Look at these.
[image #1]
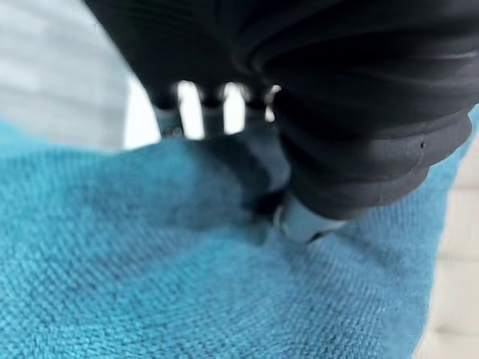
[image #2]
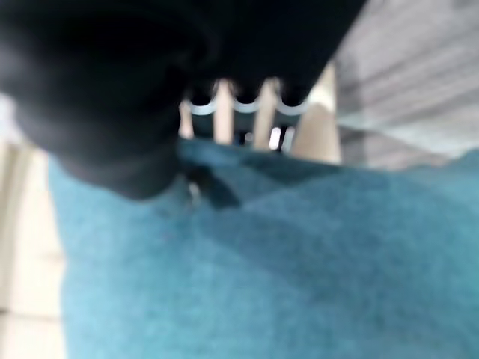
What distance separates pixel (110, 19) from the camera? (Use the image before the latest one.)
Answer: 7.6 cm.
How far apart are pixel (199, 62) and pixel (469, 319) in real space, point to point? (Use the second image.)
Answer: 15.5 cm.
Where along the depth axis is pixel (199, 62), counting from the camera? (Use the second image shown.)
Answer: 6.5 cm.
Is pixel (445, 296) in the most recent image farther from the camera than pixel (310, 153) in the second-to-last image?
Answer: Yes.
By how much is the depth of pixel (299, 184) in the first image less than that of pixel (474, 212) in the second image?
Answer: 4.4 cm.
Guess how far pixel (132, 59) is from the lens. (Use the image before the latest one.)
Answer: 9.1 cm.
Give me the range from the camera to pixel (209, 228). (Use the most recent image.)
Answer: 13.1 cm.
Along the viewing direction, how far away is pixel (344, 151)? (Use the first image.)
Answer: 6.7 cm.
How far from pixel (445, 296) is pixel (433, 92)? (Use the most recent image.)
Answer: 57.9 cm.
